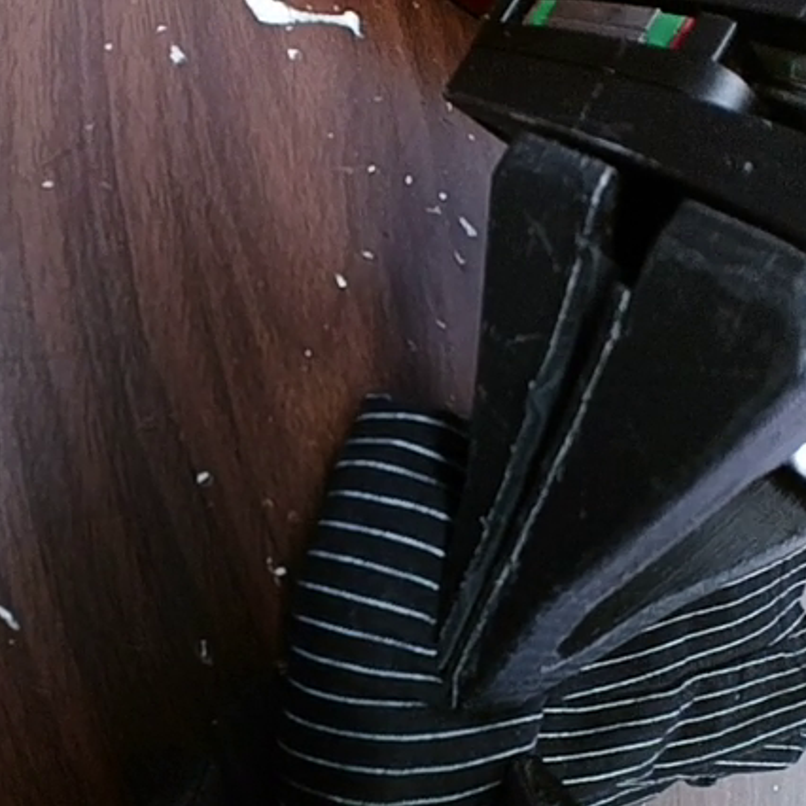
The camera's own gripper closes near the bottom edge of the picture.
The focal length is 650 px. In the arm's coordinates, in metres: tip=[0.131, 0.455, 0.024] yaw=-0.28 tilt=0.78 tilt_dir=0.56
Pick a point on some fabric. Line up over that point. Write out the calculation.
Fabric: at (719, 691)
Going straight down, the gripper lands at: (362, 791)
Offset right in the image ≈ 0.094 m
Offset up in the image ≈ 0.000 m
Image right, in the arm's axes = (cos(yaw), sin(yaw)) = (cos(-0.28), sin(-0.28)) = (0.961, -0.276)
Image up, in the arm's axes = (-sin(yaw), cos(yaw)) = (0.276, 0.961)
Move = offset right · image right + offset up · image up = 0.094 · (0.961, -0.276) + 0.000 · (0.276, 0.961) = (0.090, -0.026) m
New position = tip + move = (0.131, 0.455) + (0.090, -0.026) = (0.221, 0.429) m
Length of the move = √(0.090² + (-0.026)²) = 0.094 m
Lined up already (within 0.02 m)? 0.094 ≥ 0.02, so no
